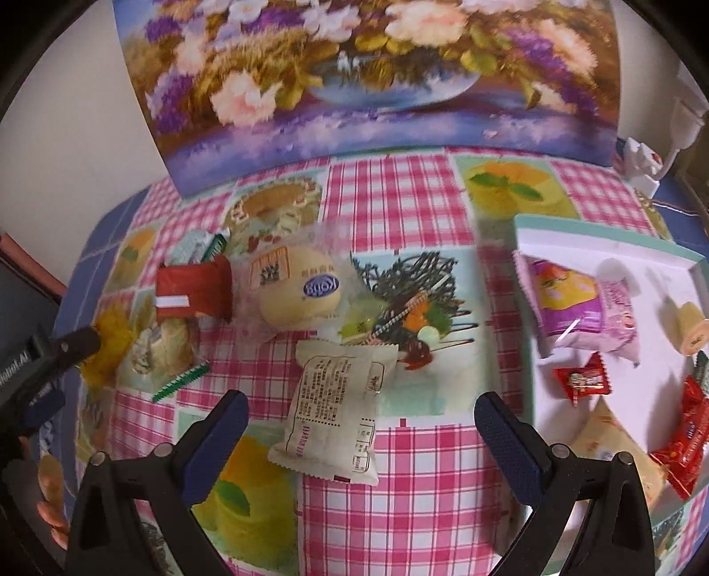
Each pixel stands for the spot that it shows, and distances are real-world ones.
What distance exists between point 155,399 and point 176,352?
0.149ft

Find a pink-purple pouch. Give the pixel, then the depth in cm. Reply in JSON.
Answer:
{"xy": [581, 310], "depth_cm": 10.8}

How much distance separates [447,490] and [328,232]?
205 millimetres

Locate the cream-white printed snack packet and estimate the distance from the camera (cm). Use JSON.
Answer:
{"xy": [337, 408], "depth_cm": 14.1}

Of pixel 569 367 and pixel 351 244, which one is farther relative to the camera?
pixel 351 244

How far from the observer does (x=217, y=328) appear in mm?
201

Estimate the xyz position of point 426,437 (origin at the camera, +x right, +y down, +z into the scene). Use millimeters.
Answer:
(39, 72, 142)

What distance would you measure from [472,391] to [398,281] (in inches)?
3.47

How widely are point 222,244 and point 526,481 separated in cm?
27.3

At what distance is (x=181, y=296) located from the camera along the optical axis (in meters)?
0.176

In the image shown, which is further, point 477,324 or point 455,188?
point 455,188

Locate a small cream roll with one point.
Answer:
[689, 328]

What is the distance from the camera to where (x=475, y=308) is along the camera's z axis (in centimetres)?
16.7

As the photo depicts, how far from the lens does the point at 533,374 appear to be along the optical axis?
116 mm

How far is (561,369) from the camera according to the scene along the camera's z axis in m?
0.127

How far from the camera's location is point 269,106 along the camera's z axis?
0.214 m

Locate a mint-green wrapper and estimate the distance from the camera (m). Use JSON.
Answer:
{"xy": [195, 246], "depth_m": 0.210}

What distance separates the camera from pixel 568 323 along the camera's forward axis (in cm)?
10.9

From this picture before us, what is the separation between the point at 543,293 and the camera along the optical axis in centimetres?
12.3

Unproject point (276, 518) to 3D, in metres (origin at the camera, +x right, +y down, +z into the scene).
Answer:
(-0.054, 0.134, 0.134)
